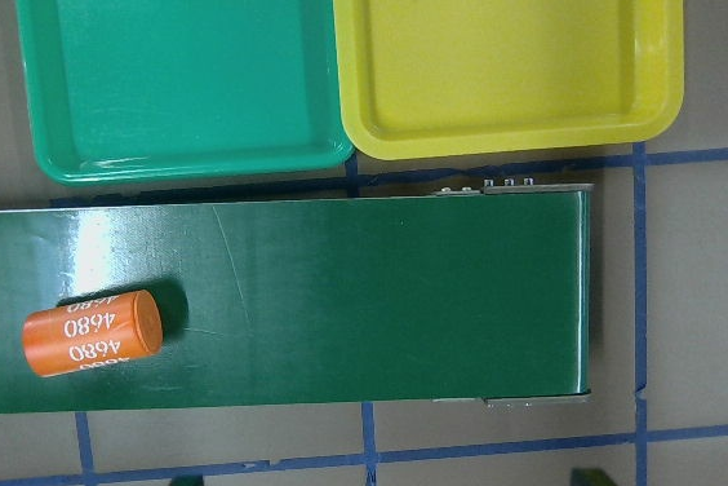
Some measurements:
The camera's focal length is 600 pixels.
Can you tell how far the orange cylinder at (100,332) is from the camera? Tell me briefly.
The camera is separated from the orange cylinder at (100,332) by 41.3 centimetres.
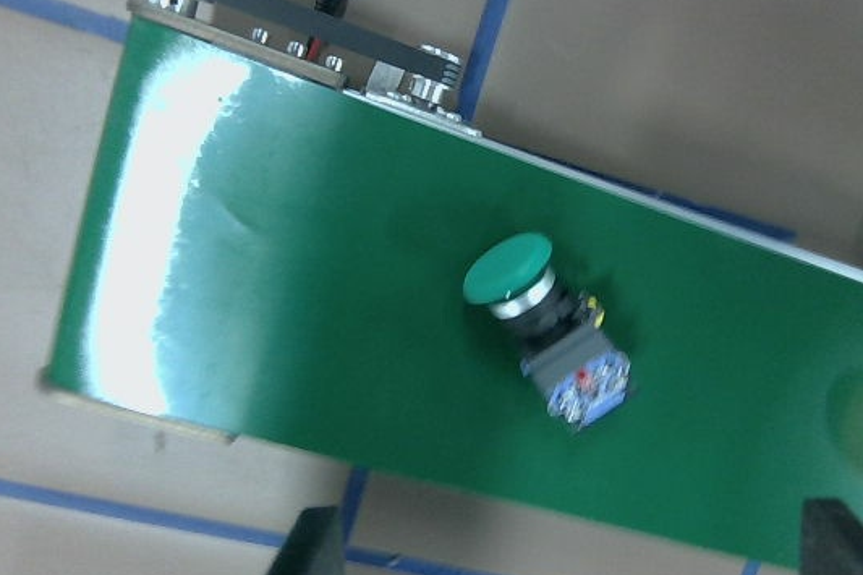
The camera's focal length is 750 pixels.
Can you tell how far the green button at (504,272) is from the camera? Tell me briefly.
The camera is separated from the green button at (504,272) by 29.7 centimetres.
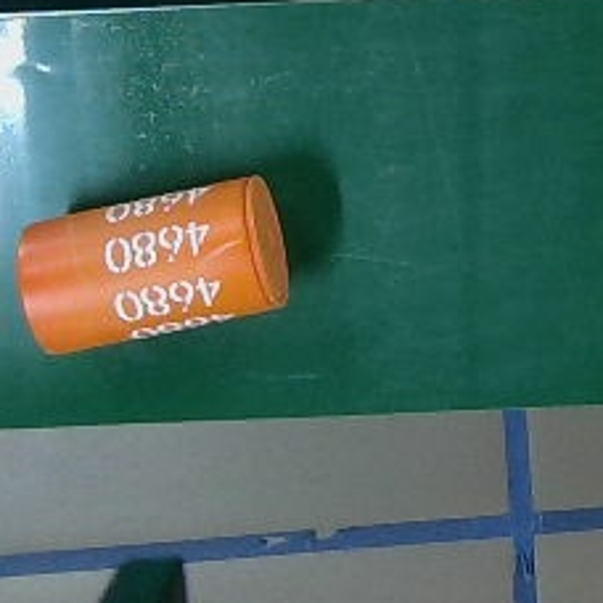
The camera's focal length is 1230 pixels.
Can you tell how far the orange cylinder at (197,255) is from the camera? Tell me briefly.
The camera is separated from the orange cylinder at (197,255) by 40.8 centimetres.
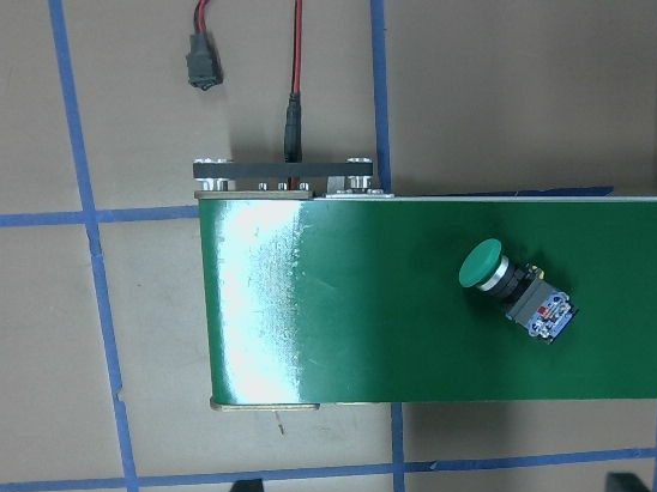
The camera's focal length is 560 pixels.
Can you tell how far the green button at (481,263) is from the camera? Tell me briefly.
The camera is separated from the green button at (481,263) by 37.8 centimetres.
